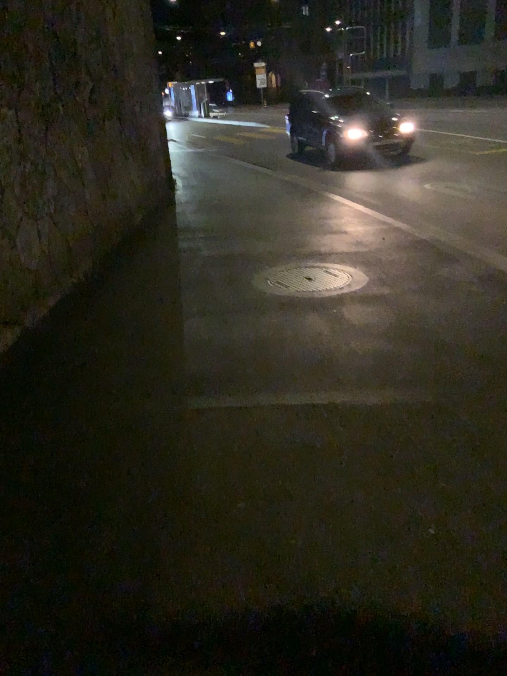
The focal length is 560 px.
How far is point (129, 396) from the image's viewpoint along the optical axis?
3.05 metres

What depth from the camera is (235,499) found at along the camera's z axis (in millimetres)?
2207

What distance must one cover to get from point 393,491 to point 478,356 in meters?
1.40

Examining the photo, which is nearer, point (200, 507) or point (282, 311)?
point (200, 507)

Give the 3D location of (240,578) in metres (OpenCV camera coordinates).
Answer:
(-0.04, 0.81, 1.83)

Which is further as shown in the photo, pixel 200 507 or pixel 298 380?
pixel 298 380

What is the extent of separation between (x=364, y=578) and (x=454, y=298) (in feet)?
9.36

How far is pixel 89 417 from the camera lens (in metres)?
2.85

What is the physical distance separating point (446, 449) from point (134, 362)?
1902mm

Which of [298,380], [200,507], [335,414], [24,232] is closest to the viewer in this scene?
[200,507]

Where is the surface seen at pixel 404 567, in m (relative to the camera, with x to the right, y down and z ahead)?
(0.50, 0.78, 1.85)

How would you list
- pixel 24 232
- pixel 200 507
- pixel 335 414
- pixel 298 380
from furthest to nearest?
1. pixel 24 232
2. pixel 298 380
3. pixel 335 414
4. pixel 200 507

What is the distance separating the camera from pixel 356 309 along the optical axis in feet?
13.5

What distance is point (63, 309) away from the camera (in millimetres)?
4473

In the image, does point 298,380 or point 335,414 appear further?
point 298,380

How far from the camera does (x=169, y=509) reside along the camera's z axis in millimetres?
2168

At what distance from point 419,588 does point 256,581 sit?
20.3 inches

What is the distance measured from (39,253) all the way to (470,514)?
139 inches

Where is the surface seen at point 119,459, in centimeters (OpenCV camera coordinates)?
(-59, 57, 249)

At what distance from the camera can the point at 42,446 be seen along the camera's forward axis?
2.62m

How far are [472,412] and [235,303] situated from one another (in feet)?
6.88

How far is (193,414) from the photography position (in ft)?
9.36

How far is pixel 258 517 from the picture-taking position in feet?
6.90
